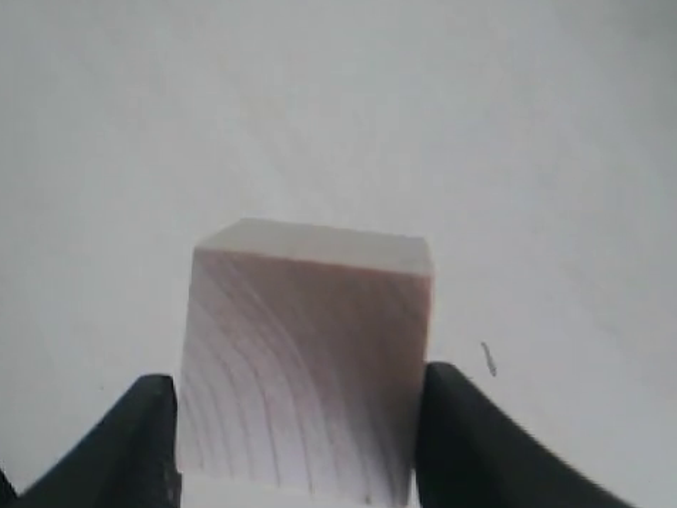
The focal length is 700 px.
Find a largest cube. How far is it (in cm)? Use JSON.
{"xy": [303, 369], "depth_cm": 11.3}
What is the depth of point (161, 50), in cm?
28.8
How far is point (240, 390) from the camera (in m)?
0.12
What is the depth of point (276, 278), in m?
0.11
